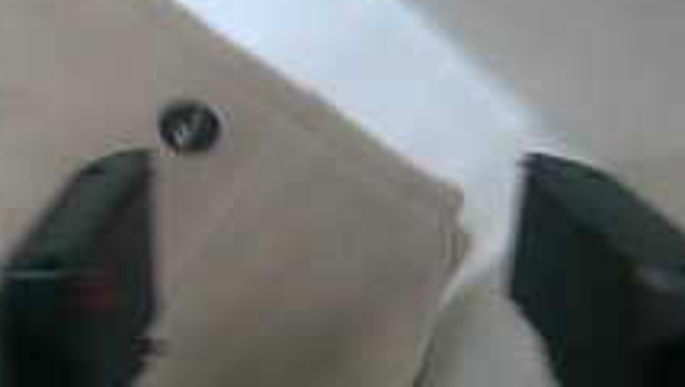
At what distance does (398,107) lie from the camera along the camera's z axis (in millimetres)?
201

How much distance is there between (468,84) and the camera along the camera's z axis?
0.207 m

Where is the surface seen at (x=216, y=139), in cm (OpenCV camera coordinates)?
(-3.1, -1.3, 16.4)

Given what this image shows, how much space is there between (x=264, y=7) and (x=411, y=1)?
0.145 feet

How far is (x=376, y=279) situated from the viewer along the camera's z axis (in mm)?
163

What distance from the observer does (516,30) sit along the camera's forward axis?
7.60 inches

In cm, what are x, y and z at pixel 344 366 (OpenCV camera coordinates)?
(0.0, 3.9, 15.6)

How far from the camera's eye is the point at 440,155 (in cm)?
19.7

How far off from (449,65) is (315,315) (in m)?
0.090

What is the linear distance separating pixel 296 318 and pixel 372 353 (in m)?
0.019

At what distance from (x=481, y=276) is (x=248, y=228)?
0.213 feet

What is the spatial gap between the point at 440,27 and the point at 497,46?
19mm

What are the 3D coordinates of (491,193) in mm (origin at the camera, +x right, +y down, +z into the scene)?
(40, 0, 195)

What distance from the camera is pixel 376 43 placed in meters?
0.208

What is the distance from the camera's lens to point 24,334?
68mm

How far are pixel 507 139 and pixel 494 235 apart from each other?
0.029 m

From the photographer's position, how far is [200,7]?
0.205 metres

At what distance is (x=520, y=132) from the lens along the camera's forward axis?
203 mm
